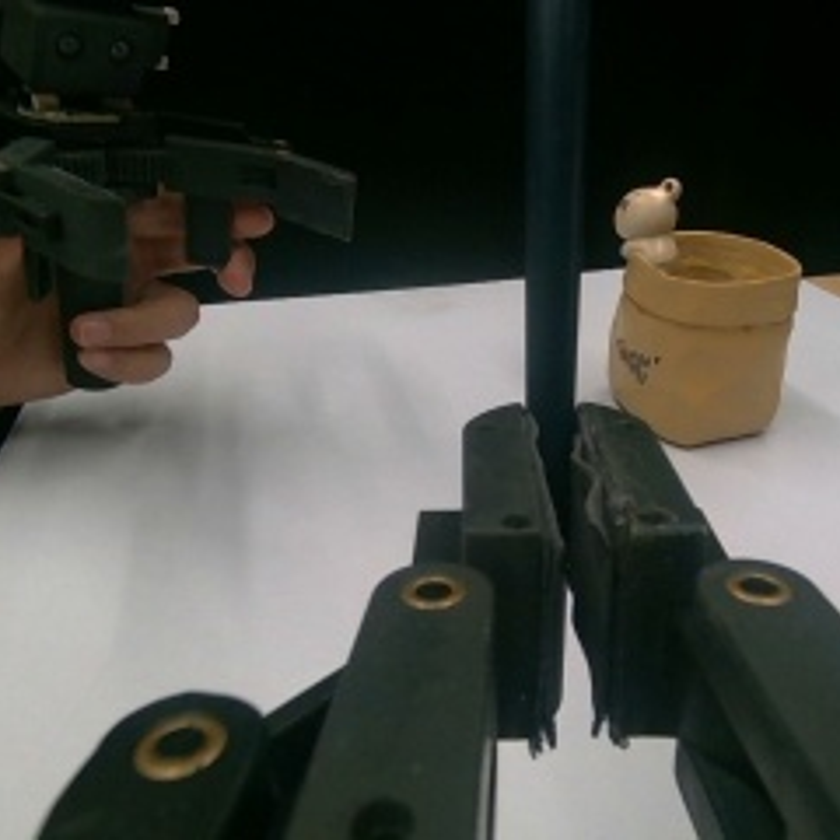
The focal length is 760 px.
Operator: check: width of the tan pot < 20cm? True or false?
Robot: true
